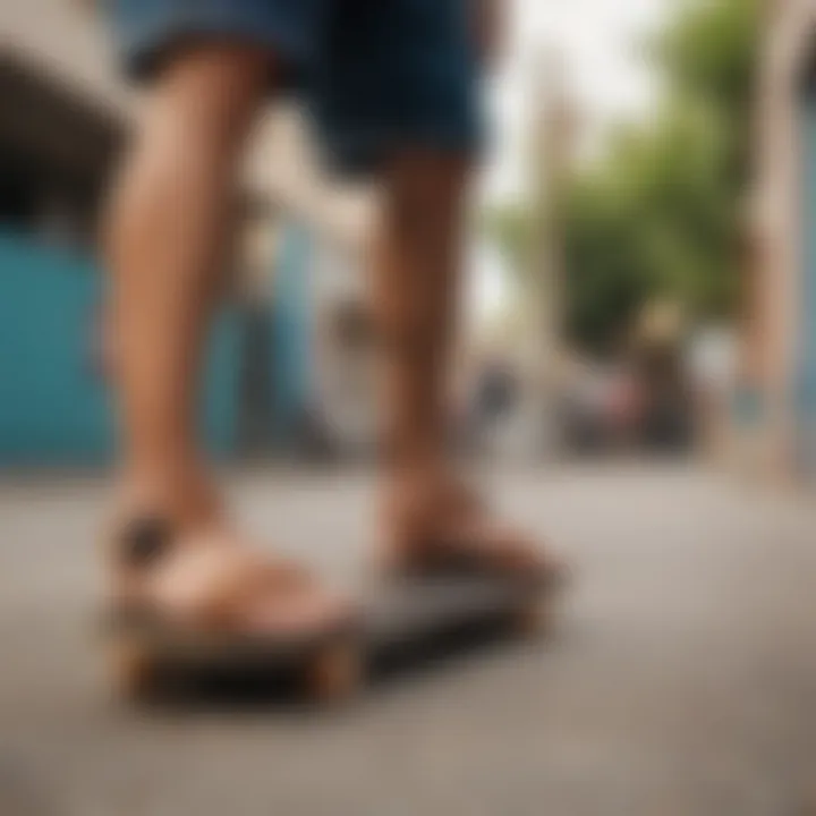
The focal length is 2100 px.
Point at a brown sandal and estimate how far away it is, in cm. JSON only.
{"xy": [219, 618], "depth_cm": 198.4}
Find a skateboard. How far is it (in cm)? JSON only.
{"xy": [338, 651], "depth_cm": 207.9}
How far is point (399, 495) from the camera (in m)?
2.63
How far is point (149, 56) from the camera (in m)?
2.18
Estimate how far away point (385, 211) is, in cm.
263.7
